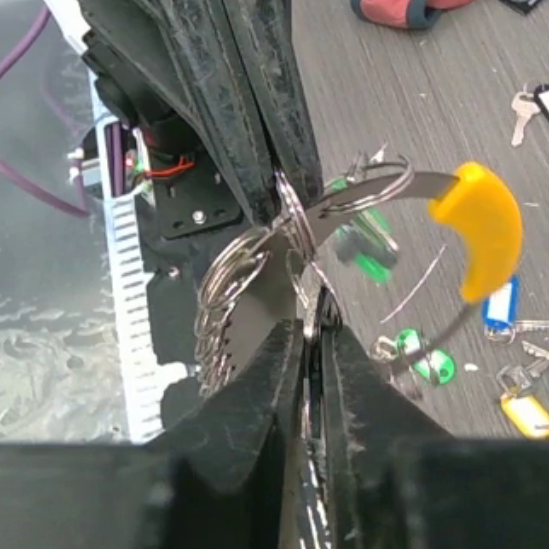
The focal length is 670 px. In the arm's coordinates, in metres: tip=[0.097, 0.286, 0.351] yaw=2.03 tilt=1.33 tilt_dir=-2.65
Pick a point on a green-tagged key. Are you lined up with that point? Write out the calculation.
Green-tagged key: pixel (439, 365)
Where the gripper would land if it went straight down: (383, 498)
Gap right in the picture ≈ 0.043 m
Gap up in the picture ≈ 0.088 m
Picture right, in the arm's axes = (cos(yaw), sin(yaw)) = (cos(2.03), sin(2.03)) = (-0.443, 0.896)
Picture up, in the arm's axes = (-sin(yaw), cos(yaw)) = (-0.896, -0.443)
Move = gap right × picture right + gap up × picture up = 0.043 × (-0.443, 0.896) + 0.088 × (-0.896, -0.443) = (-0.098, 0.000) m
New position = tip + move = (0.097, 0.286) + (-0.098, 0.000) = (-0.001, 0.286) m
Length of the move = √((-0.098)² + 0.000²) = 0.098 m
Lined up (within 0.02 m)? 0.098 ≥ 0.02, so no
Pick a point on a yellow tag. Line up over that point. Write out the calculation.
Yellow tag: pixel (529, 416)
Where the gripper would land if it went straight down: (383, 498)
Gap right in the picture ≈ 0.100 m
Gap up in the picture ≈ 0.050 m
Picture right, in the arm's axes = (cos(yaw), sin(yaw)) = (cos(2.03), sin(2.03)) = (-0.443, 0.896)
Picture up, in the arm's axes = (-sin(yaw), cos(yaw)) = (-0.896, -0.443)
Move = gap right × picture right + gap up × picture up = 0.100 × (-0.443, 0.896) + 0.050 × (-0.896, -0.443) = (-0.089, 0.067) m
New position = tip + move = (0.097, 0.286) + (-0.089, 0.067) = (0.008, 0.353) m
Length of the move = √((-0.089)² + 0.067²) = 0.111 m
Lined up already (within 0.02 m)? 0.111 ≥ 0.02, so no
